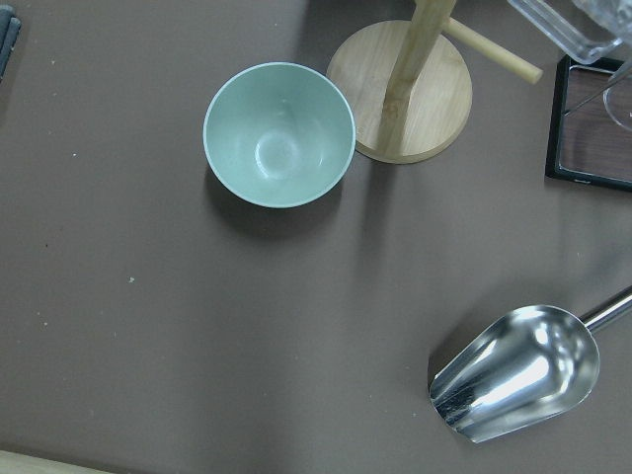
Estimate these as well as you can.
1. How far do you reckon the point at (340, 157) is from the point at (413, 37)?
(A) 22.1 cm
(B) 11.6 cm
B
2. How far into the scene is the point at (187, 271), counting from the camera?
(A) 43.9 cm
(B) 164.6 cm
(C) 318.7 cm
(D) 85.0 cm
A
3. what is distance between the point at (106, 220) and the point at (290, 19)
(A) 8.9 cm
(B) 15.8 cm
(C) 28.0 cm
C
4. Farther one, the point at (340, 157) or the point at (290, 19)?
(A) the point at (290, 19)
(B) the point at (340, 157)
A
